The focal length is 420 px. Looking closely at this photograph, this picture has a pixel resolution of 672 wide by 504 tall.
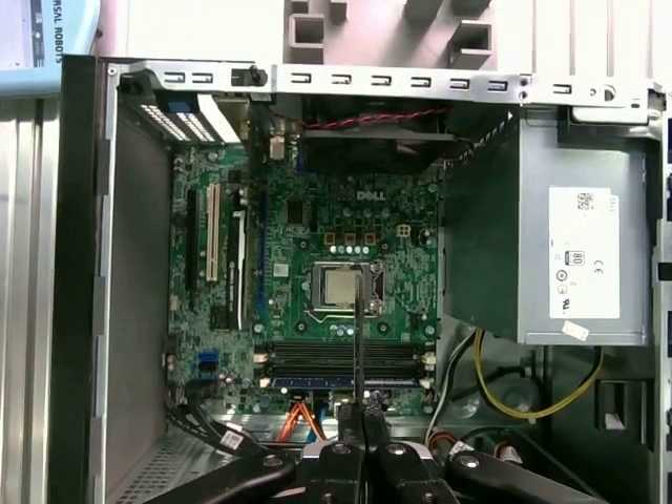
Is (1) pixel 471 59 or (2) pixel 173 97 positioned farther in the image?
(1) pixel 471 59

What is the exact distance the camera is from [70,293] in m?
0.22

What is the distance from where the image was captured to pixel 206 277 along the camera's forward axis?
37.3cm

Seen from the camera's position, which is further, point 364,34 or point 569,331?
point 364,34

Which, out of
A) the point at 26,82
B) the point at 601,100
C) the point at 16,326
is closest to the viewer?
the point at 601,100

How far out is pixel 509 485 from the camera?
0.10 meters

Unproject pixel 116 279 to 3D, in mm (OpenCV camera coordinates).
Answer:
(-149, 15, 282)

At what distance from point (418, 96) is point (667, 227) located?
0.16m

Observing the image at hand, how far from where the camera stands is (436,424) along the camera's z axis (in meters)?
0.38

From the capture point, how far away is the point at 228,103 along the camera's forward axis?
0.28 meters

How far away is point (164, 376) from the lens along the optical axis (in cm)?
37.0

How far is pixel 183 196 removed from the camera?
378mm

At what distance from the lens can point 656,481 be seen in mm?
246

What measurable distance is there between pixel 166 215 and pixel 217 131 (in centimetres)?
9.0

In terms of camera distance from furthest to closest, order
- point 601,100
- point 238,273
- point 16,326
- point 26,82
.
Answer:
1. point 16,326
2. point 26,82
3. point 238,273
4. point 601,100

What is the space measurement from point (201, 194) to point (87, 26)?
0.17 metres

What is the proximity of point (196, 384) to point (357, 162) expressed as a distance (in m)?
0.23

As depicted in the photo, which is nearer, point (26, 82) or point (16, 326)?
point (26, 82)

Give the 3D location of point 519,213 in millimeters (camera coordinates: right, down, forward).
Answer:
(110, -26, 246)

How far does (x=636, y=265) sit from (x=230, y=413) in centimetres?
33.2

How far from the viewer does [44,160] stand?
1.276ft

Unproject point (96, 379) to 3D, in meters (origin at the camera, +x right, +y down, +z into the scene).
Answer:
(-0.130, 0.066, 0.224)

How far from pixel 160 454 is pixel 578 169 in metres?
0.37
